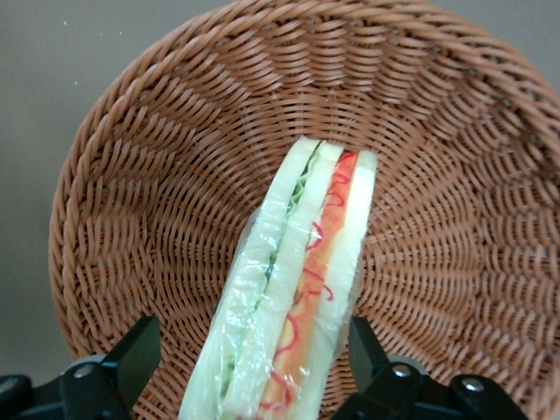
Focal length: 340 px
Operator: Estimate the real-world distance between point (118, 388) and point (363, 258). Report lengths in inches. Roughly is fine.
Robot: Just about 6 in.
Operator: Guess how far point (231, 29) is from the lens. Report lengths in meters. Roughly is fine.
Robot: I'd estimate 0.16 m.
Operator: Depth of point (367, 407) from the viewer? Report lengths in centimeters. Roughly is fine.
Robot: Close to 8 cm.
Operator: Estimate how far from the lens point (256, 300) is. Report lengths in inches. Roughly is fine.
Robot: Around 5 in.
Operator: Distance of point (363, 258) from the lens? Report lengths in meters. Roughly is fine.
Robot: I'd estimate 0.22 m.
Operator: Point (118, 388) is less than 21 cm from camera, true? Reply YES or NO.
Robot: YES
